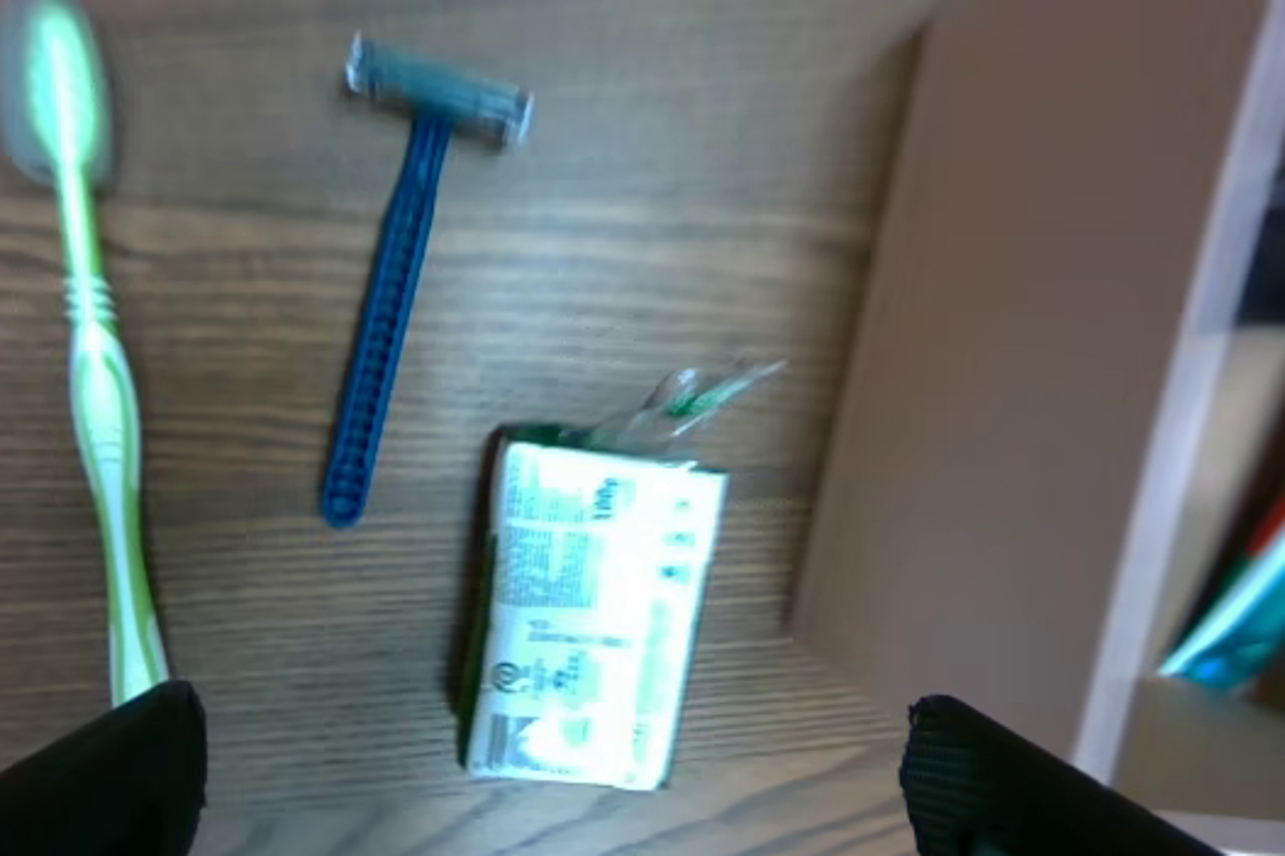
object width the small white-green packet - 0.052m.
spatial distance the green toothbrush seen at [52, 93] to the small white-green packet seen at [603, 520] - 0.150m.
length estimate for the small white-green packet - 0.084m.
